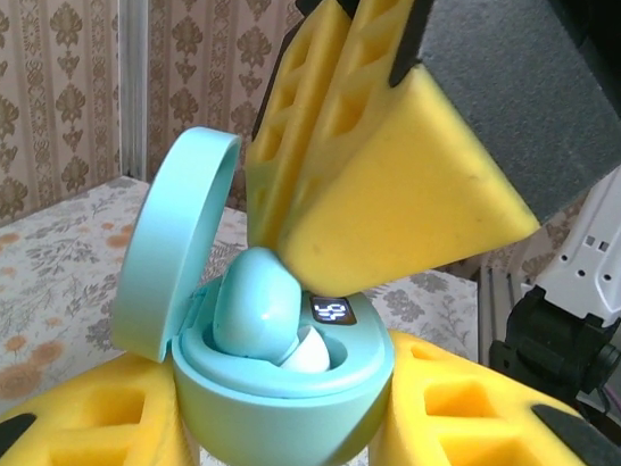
The span of the teal earbud from edge to edge is 1.4 centimeters.
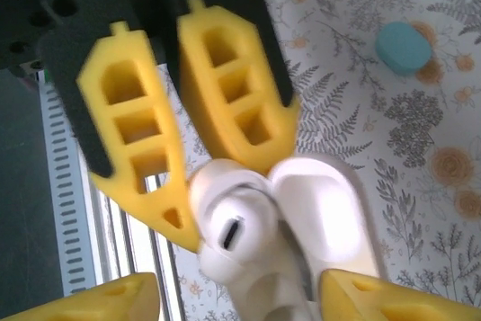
The span of the teal case from edge to edge is 6.0 centimeters.
